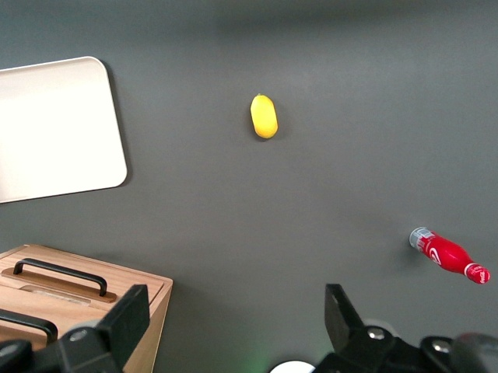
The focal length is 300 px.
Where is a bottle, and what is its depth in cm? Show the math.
Pixel: (445, 252)
Edges: (442, 268), (456, 245)
Apparent size = √((456 − 442)² + (268 − 245)²) = 27 px
Real size ≈ 4.9 cm
Distance = focal length × real size / apparent size = 300 × 4.9 / 27 = 54.4 cm
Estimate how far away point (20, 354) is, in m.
0.093
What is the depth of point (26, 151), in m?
0.630
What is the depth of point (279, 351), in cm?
69.2
